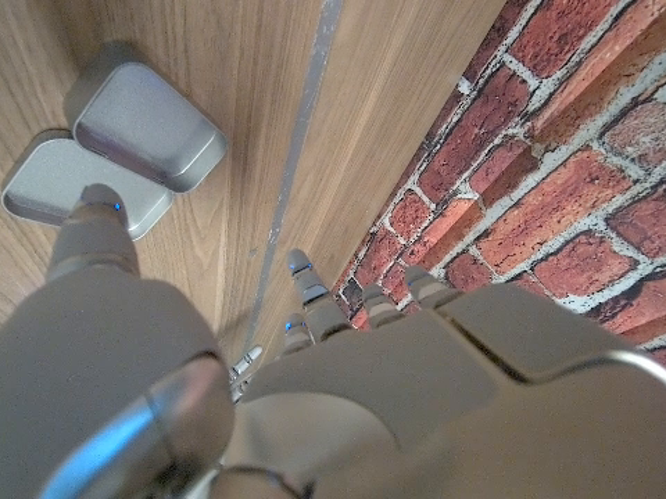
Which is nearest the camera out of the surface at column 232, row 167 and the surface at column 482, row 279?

the surface at column 232, row 167

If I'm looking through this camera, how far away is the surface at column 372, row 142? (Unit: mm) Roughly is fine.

410 millimetres

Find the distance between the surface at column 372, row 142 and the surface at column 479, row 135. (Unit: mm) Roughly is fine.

151 millimetres

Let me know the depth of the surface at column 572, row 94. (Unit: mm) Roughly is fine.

368 millimetres

